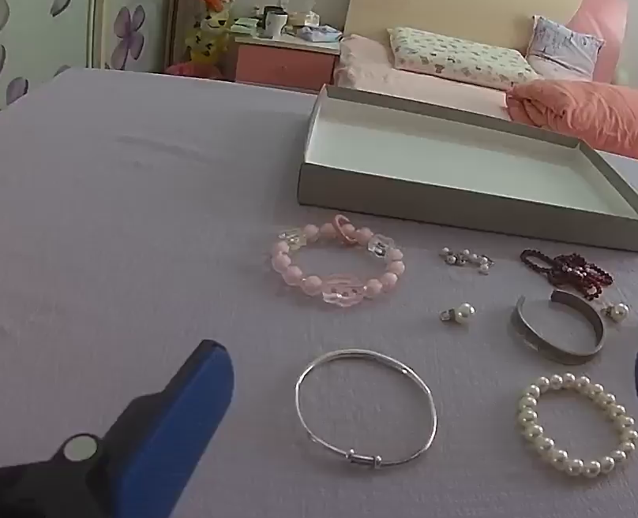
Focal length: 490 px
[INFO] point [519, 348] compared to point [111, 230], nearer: point [519, 348]
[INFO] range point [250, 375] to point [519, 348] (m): 0.157
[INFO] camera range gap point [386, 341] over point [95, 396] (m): 0.055
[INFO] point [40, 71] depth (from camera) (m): 1.183
